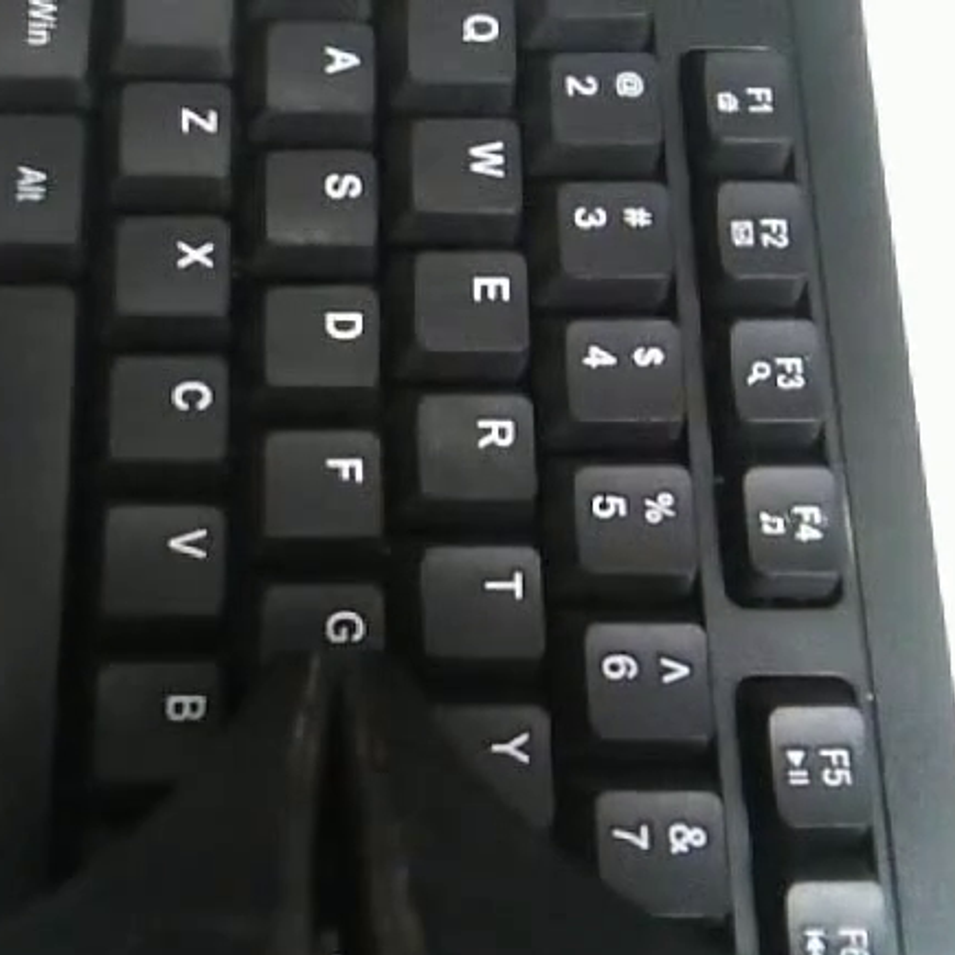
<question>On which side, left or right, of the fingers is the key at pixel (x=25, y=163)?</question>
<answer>Left.</answer>
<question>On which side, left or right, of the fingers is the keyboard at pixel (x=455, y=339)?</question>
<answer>Right.</answer>
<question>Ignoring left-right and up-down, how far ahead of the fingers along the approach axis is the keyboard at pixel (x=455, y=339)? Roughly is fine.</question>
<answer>3 cm.</answer>
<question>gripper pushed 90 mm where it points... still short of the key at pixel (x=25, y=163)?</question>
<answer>No.</answer>
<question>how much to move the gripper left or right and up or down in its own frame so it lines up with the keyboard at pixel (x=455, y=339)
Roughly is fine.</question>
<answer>2 cm right and 4 cm up.</answer>
